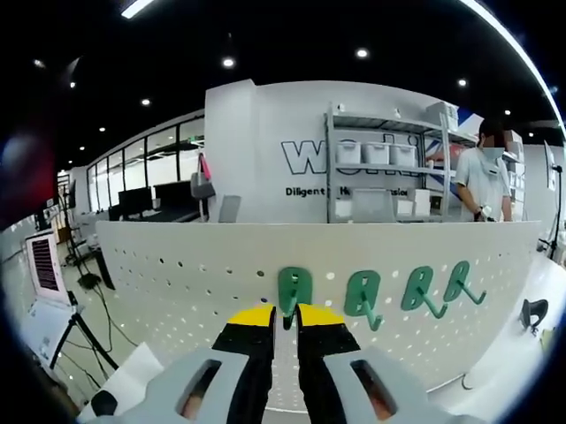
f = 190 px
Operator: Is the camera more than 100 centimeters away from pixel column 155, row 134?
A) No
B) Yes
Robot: B)
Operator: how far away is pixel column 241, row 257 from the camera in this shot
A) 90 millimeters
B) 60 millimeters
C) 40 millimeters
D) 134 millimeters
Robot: D)
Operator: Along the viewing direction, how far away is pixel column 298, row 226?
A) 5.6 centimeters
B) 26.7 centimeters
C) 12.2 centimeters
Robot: C)
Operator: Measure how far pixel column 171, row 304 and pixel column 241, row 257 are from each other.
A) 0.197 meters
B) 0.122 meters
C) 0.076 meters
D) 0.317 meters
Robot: B)
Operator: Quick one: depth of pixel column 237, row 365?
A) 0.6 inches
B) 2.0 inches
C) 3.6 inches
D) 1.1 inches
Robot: B)
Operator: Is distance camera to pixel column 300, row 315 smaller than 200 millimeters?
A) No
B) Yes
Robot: B)
